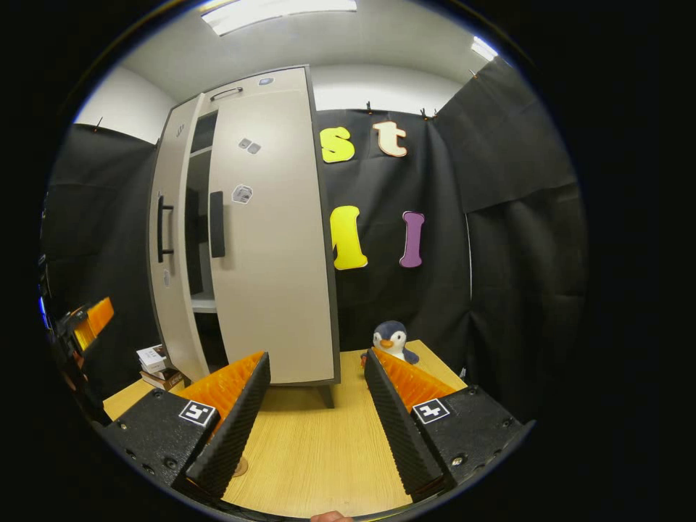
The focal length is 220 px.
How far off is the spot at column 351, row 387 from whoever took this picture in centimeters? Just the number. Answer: 53.3
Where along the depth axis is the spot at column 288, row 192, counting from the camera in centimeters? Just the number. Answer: 37.5
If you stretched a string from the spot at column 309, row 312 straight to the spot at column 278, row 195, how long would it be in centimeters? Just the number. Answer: 24.8
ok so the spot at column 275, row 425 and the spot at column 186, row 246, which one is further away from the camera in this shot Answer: spot at column 186, row 246
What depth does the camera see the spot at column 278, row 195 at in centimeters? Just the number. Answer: 37.2
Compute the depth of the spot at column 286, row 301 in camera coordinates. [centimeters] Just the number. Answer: 37.5
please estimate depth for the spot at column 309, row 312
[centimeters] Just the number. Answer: 38.0
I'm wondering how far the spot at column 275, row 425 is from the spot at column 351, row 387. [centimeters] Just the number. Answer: 25.9
